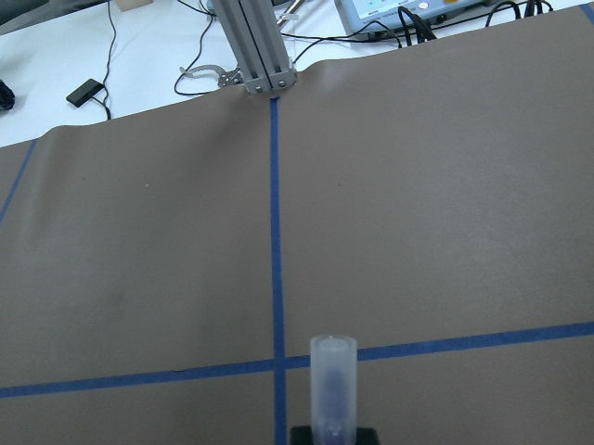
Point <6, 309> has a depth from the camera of 492 mm.
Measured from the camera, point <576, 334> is 324 mm away.
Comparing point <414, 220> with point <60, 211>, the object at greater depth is point <60, 211>.
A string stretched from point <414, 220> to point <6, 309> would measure 468 mm.
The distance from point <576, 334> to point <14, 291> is 576 mm.
